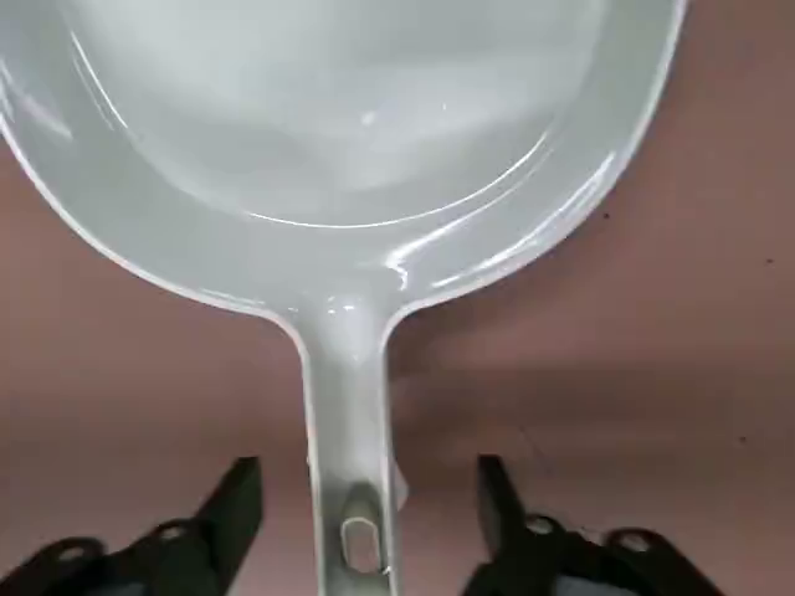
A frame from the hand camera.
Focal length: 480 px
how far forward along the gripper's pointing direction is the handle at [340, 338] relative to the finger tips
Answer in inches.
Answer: about 0.4 in
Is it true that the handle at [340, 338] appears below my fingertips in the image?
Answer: no
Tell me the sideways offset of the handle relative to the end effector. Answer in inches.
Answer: left by 0.4 in
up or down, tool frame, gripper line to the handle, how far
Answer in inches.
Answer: up by 1.6 in
